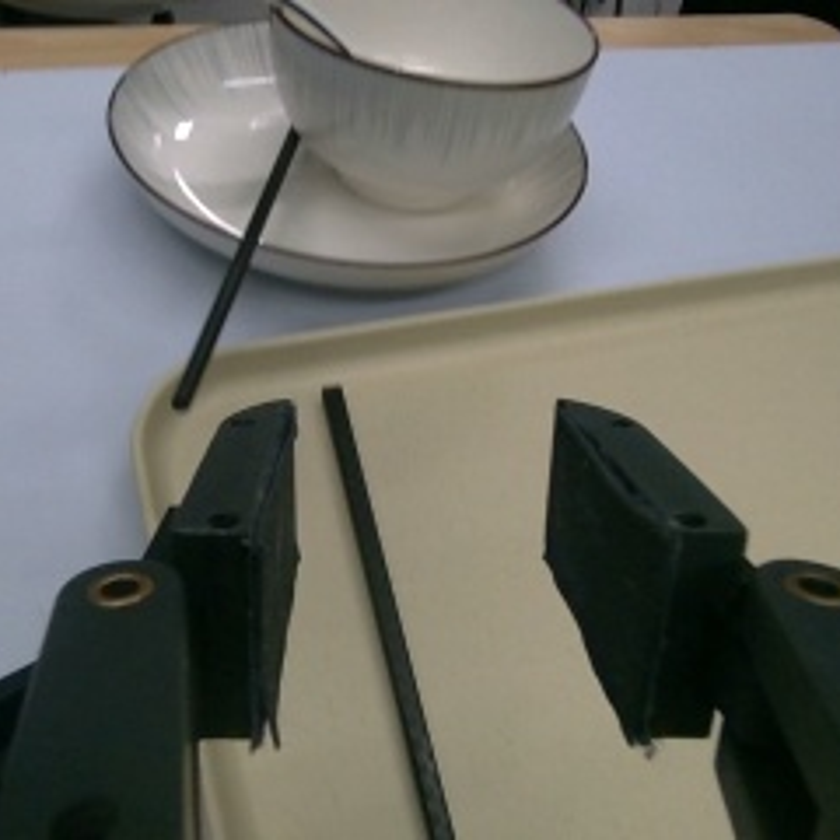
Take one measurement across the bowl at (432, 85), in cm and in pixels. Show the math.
True size ≈ 9.7 cm
Edges: (285, 105), (575, 105)
Apparent size = 575 − 285 = 290 px
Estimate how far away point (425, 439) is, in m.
0.225
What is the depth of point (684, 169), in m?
0.358
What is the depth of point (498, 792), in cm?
16.2
